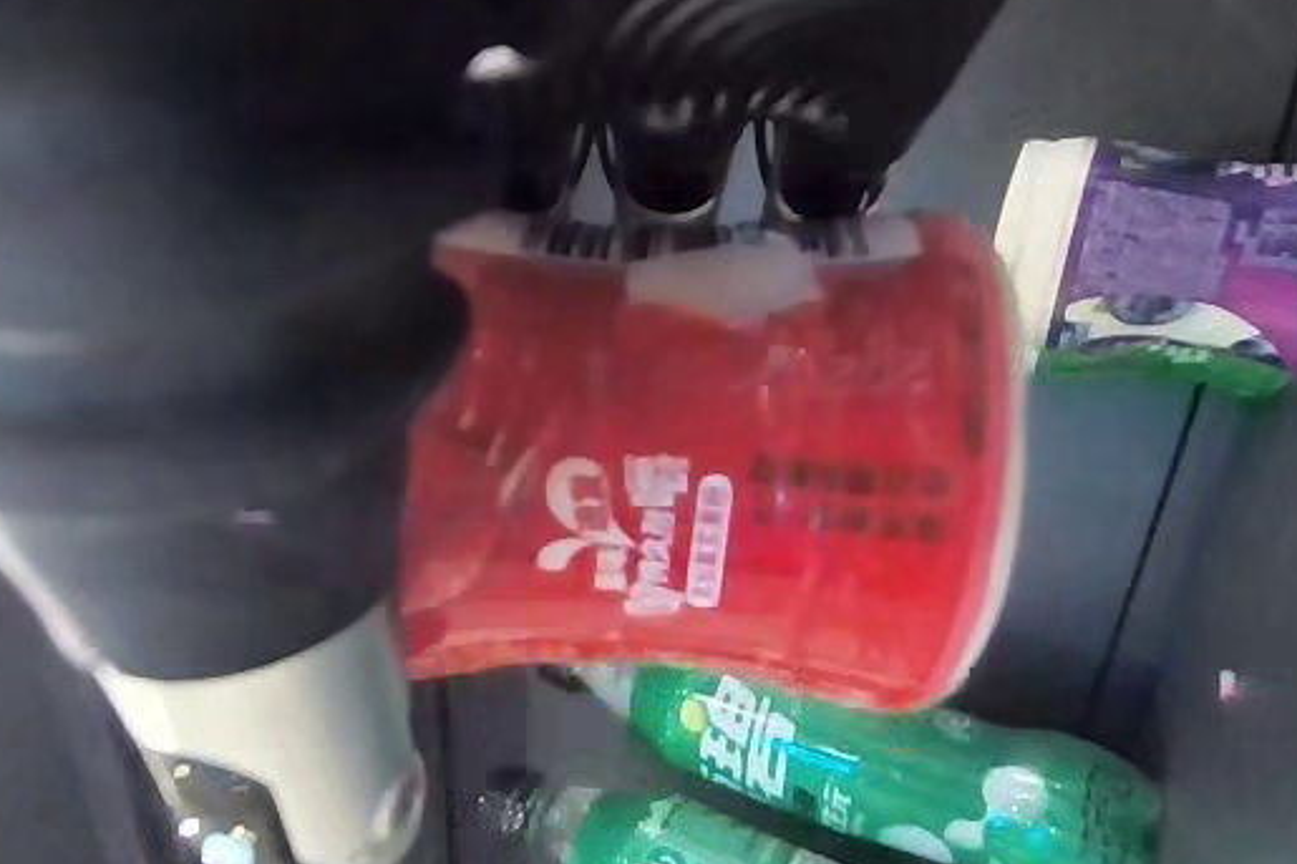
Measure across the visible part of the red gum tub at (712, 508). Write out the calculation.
Real size ≈ 4.9 cm
Edges: (702, 667), (731, 245)
Size in the image = sqrt((731 - 702)^2 + (667 - 245)^2) = 423 px
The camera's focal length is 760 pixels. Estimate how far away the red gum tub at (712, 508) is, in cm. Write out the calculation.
Distance = focal length * real size / size in the image = 760 * 4.9 / 423 = 8.8 cm
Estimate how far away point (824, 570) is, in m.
0.085
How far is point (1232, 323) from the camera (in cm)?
17.9
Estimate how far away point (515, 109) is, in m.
0.070
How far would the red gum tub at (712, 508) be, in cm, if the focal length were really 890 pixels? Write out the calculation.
Distance = focal length * real size / size in the image = 890 * 4.9 / 423 = 10.3 cm
